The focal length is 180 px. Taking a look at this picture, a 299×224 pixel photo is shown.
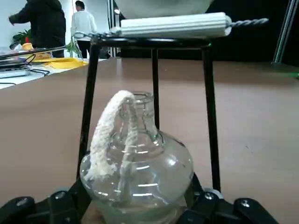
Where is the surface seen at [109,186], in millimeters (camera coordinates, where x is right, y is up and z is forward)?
(-25, -44, 111)

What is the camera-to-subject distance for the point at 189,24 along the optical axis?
98 mm

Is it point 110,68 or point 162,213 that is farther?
point 110,68

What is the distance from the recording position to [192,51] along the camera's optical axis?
1.22m

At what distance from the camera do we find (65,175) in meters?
0.18

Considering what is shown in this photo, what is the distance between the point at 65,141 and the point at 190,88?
36.7cm

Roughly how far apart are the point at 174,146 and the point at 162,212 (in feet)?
0.15

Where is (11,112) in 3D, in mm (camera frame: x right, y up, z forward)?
(-252, 4, 326)

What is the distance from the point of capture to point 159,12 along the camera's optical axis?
0.345 feet

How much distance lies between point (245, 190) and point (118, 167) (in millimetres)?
123

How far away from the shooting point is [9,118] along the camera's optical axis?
0.991 ft

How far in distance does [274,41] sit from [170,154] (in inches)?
56.90

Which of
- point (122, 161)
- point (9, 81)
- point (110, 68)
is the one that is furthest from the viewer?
point (110, 68)

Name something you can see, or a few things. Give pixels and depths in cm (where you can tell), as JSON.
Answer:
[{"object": "lamp", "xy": [139, 172], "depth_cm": 11.6}, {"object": "tripod", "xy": [155, 92]}]

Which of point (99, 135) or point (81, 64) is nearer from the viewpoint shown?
point (99, 135)

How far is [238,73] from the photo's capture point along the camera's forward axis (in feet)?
2.57

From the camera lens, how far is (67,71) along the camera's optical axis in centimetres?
74.6

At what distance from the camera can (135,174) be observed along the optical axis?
115mm
